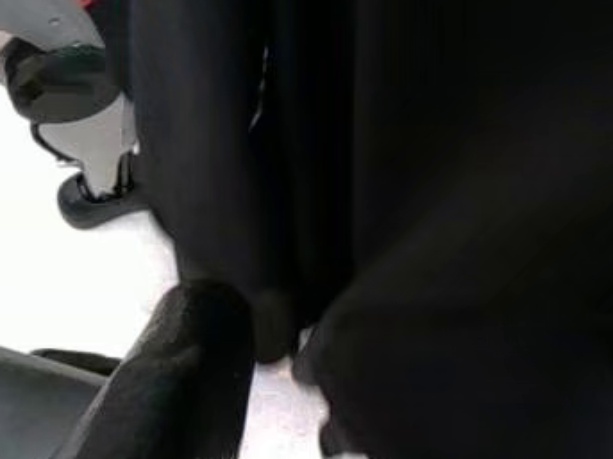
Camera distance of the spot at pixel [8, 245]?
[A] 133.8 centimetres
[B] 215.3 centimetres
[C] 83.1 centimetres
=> C
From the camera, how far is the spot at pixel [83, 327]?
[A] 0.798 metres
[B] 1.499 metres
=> A
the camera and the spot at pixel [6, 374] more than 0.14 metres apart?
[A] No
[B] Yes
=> B
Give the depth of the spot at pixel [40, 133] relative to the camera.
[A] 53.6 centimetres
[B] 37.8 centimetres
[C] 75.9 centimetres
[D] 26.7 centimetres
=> A
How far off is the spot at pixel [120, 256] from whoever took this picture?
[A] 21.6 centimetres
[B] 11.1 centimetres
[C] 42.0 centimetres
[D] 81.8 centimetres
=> D
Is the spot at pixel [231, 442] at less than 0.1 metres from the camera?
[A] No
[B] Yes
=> B
